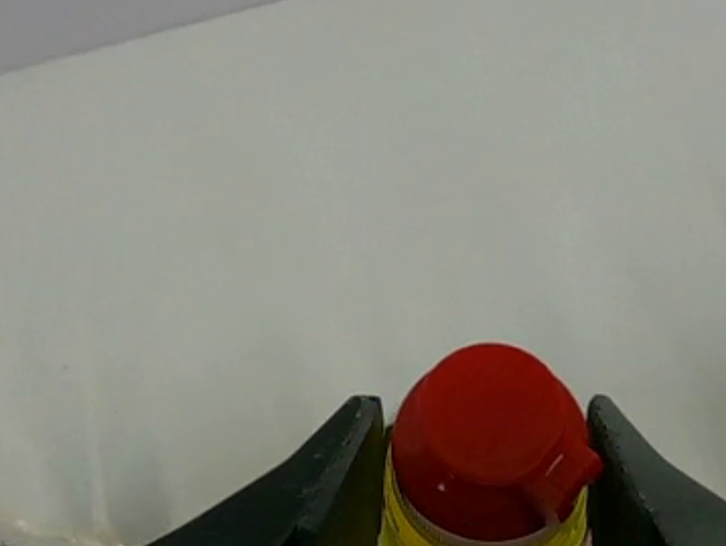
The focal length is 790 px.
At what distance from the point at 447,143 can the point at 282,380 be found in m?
0.156

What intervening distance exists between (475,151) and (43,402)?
25.3cm

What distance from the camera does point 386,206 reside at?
0.425 meters

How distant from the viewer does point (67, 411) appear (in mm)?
402

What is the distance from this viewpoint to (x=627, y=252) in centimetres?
38.9

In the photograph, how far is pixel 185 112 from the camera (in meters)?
0.474

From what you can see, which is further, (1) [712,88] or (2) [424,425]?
(1) [712,88]

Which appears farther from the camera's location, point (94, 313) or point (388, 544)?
point (94, 313)

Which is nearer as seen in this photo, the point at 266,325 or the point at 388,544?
the point at 388,544

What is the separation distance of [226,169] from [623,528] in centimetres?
38.2

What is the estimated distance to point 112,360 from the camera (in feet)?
1.347

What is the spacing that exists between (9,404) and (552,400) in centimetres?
35.6

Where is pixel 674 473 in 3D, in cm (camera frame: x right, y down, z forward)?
(4.1, 2.7, 9.9)

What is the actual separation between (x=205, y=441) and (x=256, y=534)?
1.010ft

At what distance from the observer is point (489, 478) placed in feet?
0.370

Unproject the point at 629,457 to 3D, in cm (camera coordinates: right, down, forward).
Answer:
(3.7, 2.6, 10.6)

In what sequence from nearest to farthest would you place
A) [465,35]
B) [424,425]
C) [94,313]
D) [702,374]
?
1. [424,425]
2. [702,374]
3. [94,313]
4. [465,35]

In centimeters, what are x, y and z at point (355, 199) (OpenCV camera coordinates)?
(-0.3, -3.8, 42.9)

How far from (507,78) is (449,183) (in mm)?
77

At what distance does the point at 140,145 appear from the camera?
469mm

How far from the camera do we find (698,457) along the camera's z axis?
13.29 inches

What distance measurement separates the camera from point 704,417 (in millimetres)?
345

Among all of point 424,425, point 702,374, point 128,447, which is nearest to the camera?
point 424,425
